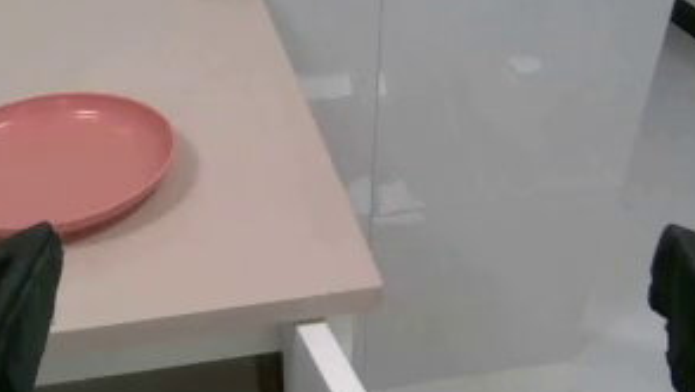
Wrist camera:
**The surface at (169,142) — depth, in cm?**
52.2 centimetres

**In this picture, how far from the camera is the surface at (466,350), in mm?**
1392 millimetres

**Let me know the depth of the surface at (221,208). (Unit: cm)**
48.4 centimetres

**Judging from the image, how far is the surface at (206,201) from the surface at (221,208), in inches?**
0.5 inches

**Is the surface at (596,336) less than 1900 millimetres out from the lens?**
yes

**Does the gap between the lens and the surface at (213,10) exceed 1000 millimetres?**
no

